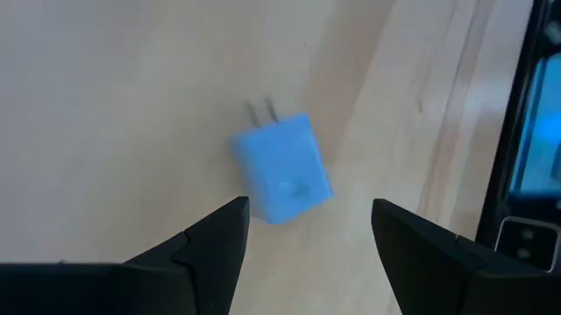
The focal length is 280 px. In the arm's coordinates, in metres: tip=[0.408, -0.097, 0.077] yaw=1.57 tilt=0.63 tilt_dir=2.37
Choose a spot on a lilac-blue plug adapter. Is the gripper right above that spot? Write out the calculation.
Lilac-blue plug adapter: pixel (282, 168)
Spot straight below the gripper: (243, 200)
Gap right in the image: about 0.014 m
Gap up in the image: about 0.019 m
Image right, in the arm's axes = (cos(yaw), sin(yaw)) = (cos(1.57), sin(1.57)) = (0.001, 1.000)
Image up, in the arm's axes = (-sin(yaw), cos(yaw)) = (-1.000, 0.001)
Move = gap right * image right + gap up * image up = 0.014 * (0.001, 1.000) + 0.019 * (-1.000, 0.001) = (-0.019, 0.014) m
New position = tip + move = (0.408, -0.097) + (-0.019, 0.014) = (0.389, -0.083) m
Distance to move = sqrt((-0.019)^2 + 0.014^2) = 0.024 m
Lined up (within 0.02 m)? 0.024 >= 0.02, so no
